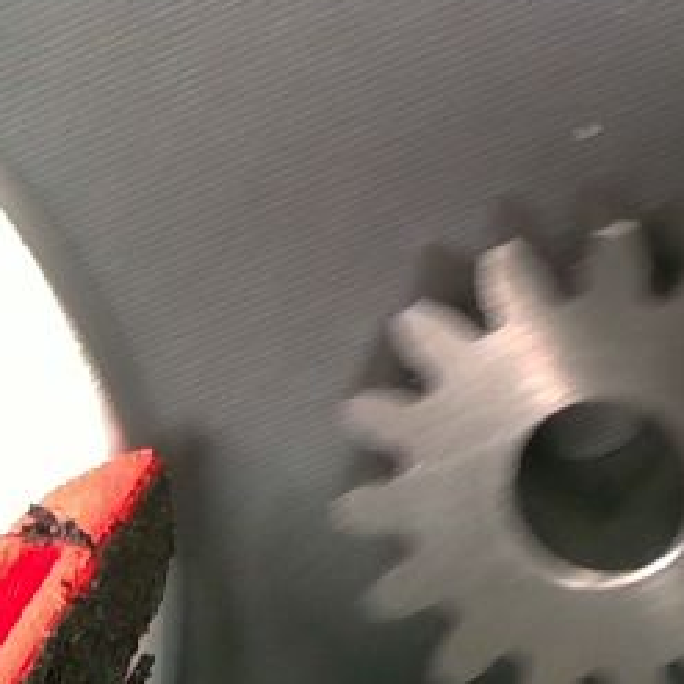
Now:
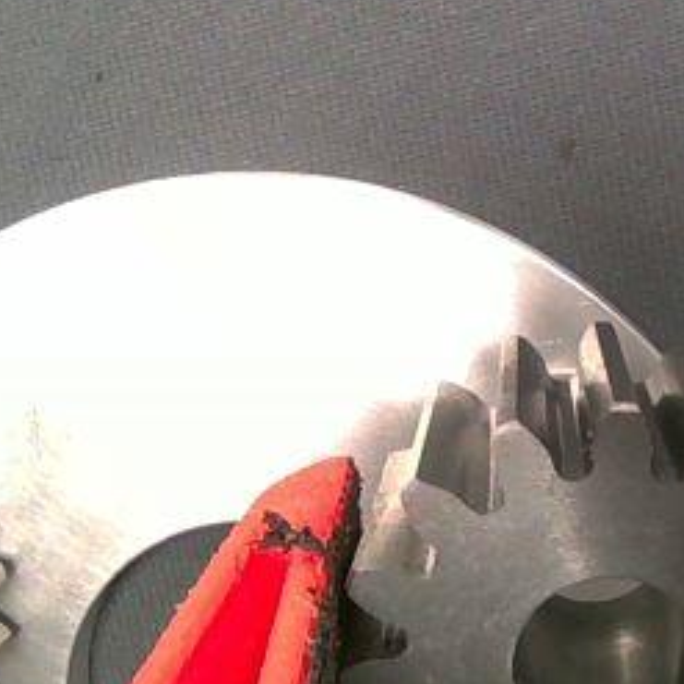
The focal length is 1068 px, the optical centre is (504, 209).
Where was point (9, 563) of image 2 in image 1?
out of view
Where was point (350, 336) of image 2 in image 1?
out of view
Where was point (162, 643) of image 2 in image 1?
on the gripper
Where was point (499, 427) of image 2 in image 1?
moved
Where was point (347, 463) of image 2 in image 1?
on the gripper
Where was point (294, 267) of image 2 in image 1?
out of view
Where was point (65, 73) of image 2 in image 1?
out of view
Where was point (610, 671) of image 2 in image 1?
moved
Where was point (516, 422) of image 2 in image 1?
moved
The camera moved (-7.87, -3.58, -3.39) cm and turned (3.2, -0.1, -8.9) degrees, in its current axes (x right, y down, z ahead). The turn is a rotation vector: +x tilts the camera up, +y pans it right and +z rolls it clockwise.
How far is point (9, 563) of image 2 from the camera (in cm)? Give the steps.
In image 1: out of view, so can't triangulate
Depth by eye ≈ 13.5 cm
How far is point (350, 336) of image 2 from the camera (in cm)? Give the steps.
In image 1: out of view, so can't triangulate
Depth by eye ≈ 13.1 cm
